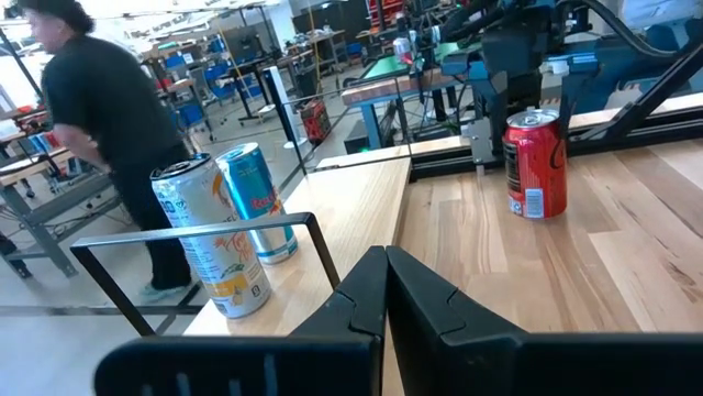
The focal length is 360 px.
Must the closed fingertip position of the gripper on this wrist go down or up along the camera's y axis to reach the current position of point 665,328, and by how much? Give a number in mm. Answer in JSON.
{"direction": "down", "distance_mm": 79}

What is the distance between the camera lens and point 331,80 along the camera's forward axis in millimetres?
4414

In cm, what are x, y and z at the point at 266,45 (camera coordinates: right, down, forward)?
(-105.9, -187.7, 428.2)

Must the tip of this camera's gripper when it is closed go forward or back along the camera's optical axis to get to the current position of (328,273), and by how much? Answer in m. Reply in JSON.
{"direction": "forward", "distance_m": 0.115}

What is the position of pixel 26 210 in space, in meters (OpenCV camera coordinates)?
(-2.393, 0.069, 2.576)

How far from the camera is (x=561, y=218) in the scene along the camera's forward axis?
423 millimetres

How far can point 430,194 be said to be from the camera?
0.56 meters

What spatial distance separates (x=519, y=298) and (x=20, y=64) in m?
4.50

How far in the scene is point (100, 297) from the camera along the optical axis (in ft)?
7.48

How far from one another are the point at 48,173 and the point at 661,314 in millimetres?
3768

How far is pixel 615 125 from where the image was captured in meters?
0.52

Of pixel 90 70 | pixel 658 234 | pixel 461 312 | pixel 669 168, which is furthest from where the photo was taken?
pixel 90 70

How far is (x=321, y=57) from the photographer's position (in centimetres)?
435.6

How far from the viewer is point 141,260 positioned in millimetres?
2634

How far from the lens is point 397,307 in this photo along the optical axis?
0.09m

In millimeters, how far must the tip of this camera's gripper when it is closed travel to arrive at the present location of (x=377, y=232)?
317

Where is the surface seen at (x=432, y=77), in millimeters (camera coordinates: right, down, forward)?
(320, -506, 1454)

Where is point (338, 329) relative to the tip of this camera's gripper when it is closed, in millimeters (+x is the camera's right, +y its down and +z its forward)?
(-13, 2, -50)

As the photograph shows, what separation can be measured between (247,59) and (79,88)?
10.546 feet

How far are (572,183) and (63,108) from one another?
5.588 feet

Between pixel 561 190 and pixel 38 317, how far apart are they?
3.04m

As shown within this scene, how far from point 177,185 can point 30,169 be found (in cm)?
312.1

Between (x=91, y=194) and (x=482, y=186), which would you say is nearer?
(x=482, y=186)

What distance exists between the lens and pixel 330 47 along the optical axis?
169.68 inches

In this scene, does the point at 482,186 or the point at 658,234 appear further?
the point at 482,186

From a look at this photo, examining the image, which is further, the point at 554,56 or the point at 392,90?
the point at 392,90

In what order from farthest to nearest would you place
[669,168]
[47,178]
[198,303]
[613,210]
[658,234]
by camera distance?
[47,178], [198,303], [669,168], [613,210], [658,234]
